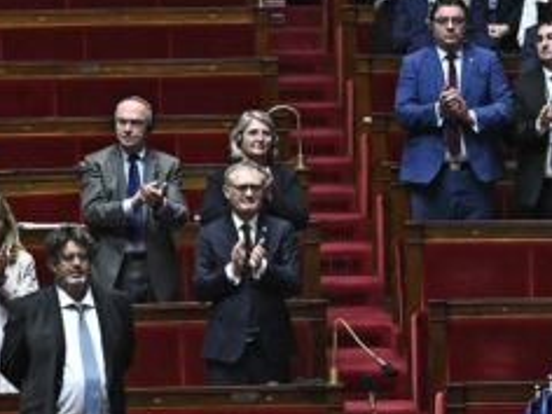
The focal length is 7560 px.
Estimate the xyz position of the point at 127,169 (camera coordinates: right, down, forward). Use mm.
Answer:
(-333, -84, 16967)

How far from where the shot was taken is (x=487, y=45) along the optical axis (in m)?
18.5

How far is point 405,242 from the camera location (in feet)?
56.5

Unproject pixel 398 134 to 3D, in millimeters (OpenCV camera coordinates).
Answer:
(307, -181, 18923)

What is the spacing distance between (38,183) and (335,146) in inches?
89.2

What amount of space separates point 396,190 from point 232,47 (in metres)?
2.56

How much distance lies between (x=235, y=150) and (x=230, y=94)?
2910 mm

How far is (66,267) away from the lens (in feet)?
49.6

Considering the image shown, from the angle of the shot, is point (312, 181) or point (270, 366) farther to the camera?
point (312, 181)

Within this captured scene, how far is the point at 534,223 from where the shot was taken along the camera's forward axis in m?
17.2

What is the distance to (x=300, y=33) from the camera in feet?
71.3

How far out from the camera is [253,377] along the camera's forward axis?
16.3m

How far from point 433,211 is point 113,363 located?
113 inches

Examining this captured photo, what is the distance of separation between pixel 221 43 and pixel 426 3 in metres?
1.26

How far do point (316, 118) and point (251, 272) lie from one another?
14.4ft

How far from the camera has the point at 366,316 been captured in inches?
707

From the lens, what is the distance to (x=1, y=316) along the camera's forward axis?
1580 cm

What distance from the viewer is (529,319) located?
1635cm

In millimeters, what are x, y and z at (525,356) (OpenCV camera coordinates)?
(539, 324, 16366)

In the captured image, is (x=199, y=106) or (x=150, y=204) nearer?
(x=150, y=204)

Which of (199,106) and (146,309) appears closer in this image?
(146,309)
